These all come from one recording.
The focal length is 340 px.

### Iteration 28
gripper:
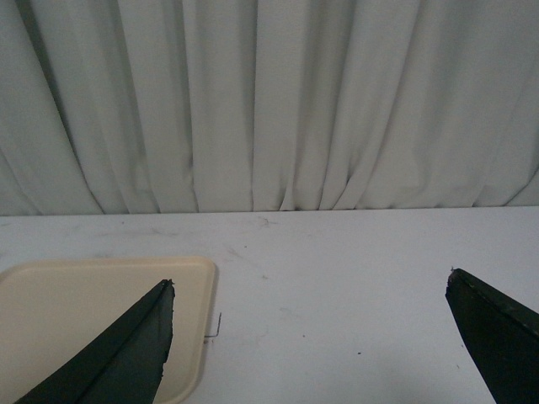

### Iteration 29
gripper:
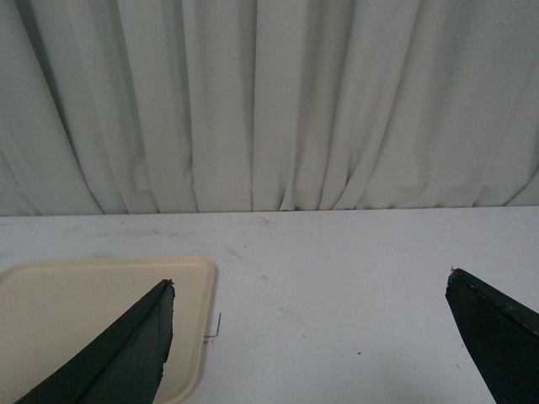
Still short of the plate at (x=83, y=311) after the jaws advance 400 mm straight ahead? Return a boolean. False
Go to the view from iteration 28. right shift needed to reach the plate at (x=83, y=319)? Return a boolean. False
